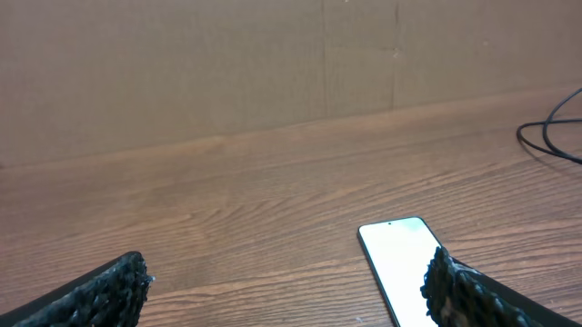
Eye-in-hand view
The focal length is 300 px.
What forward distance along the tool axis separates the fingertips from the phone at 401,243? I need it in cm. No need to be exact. 17 centimetres
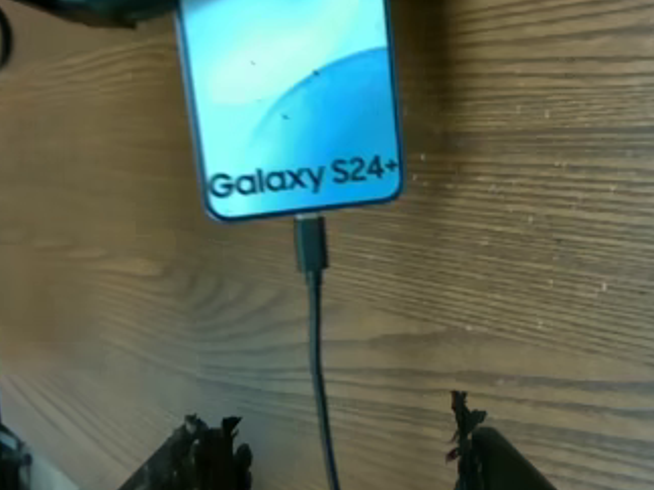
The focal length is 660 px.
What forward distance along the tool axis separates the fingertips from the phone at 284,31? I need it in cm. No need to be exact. 17 centimetres
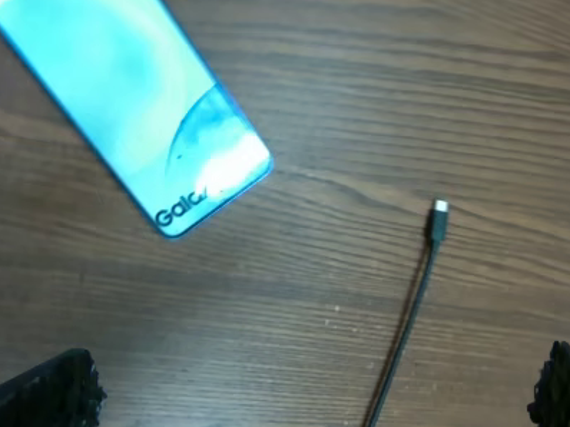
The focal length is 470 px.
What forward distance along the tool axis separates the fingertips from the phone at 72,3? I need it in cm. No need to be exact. 18 centimetres
